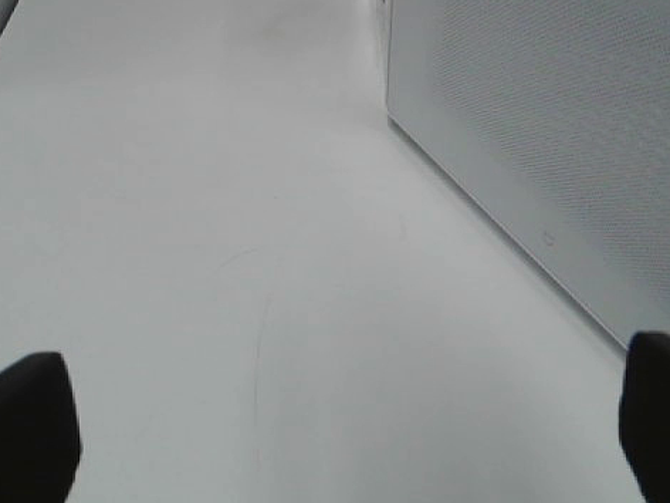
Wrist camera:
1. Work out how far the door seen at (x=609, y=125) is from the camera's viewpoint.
13.6 inches.
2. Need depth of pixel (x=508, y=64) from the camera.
15.5 inches.
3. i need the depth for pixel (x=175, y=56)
24.5 inches.
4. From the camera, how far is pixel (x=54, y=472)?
4.5 inches.
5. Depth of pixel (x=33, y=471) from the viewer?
4.3 inches.
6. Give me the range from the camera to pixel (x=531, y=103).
15.4 inches.
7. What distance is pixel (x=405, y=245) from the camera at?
18.7 inches.
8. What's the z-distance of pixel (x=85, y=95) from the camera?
23.1 inches.
